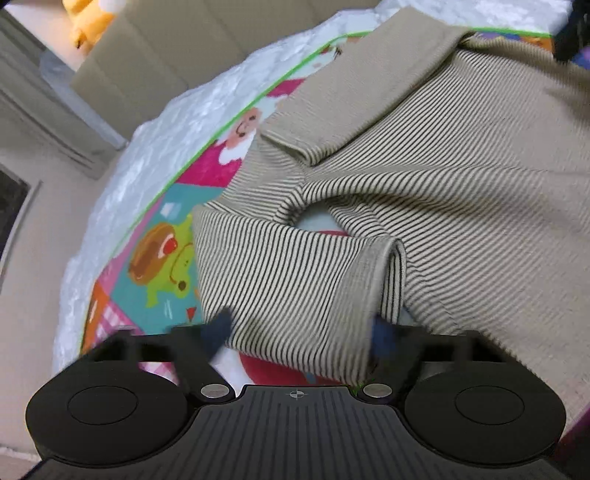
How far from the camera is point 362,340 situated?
12.8 cm

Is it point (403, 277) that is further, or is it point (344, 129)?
point (344, 129)

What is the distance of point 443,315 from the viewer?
13.1cm

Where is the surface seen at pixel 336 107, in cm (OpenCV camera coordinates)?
(3.8, -12.5, 22.9)

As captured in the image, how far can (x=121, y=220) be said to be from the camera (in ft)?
1.480

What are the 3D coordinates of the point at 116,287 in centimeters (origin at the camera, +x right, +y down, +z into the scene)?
(-25.4, 6.2, 32.7)

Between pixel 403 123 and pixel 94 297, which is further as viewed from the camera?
pixel 94 297

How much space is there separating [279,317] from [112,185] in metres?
0.673

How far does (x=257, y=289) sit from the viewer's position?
169 millimetres

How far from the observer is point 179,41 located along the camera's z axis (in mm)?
485

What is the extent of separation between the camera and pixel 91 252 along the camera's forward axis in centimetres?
49.2

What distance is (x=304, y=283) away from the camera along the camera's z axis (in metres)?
0.161

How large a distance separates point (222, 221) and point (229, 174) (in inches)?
5.43

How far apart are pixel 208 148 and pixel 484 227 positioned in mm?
358

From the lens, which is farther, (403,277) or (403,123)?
(403,123)

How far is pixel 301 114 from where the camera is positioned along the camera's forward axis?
0.811ft

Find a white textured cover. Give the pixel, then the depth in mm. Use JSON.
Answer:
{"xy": [121, 173], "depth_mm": 593}

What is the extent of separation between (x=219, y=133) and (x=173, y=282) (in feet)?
0.761
